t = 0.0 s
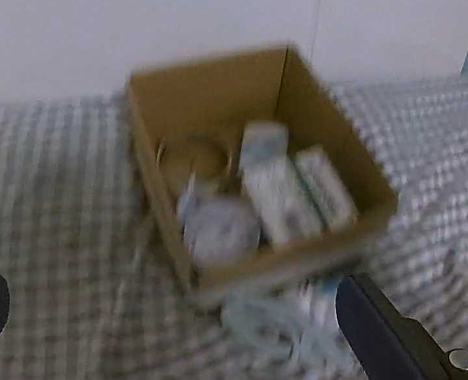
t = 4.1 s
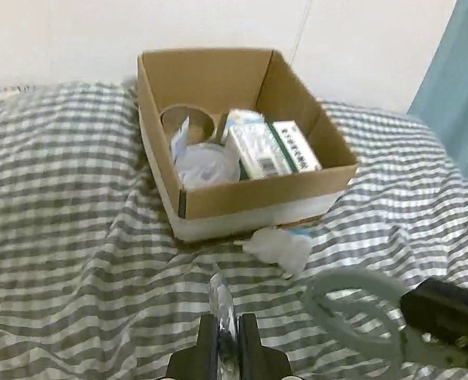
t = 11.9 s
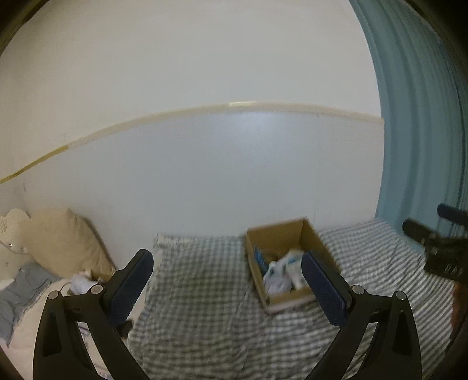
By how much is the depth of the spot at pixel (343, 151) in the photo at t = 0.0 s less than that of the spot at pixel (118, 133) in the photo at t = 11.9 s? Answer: 4.3 in.
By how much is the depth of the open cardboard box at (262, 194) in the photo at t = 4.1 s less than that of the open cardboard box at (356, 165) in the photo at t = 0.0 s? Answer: 3.1 in.
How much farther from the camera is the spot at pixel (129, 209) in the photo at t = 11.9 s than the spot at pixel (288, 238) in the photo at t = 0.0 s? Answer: 11.0 in.
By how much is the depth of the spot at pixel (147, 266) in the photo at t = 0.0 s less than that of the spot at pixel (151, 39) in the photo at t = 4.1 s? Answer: 2.8 in.
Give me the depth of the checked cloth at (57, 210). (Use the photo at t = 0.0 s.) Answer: 13.9 in.
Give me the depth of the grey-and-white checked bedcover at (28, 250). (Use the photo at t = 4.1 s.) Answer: 10.3 in.
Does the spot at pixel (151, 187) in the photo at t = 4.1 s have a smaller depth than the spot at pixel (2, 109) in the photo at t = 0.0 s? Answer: Yep.
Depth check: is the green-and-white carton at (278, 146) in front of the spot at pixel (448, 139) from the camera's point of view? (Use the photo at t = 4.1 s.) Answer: Yep.
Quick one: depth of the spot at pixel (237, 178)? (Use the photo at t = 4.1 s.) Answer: 11.5 in.
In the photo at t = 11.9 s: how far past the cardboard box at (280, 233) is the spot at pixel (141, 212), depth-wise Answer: 3.1 in.
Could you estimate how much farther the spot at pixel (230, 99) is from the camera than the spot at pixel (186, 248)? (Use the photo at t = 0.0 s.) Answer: 5.4 in.
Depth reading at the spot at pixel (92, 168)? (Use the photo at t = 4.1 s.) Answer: 12.9 in.
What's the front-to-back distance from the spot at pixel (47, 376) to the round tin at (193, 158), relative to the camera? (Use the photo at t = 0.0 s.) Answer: 6.8 in.
